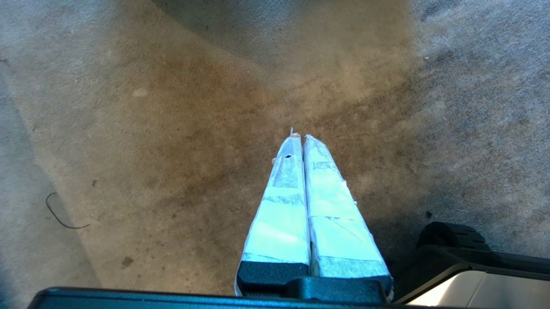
[request] Am I right that pixel (360, 162) is closer to the camera than pixel (461, 288), or not? Write 1 for yes and 0 for no.
[reply] 0
[request] Am I right that pixel (456, 229) is closer to the camera than pixel (529, 196), or not? Write 1 for yes and 0 for no.
[reply] 1
[request] Am I right that pixel (518, 265) is closer to the camera than pixel (95, 183), or not? Write 1 for yes and 0 for no.
[reply] 1
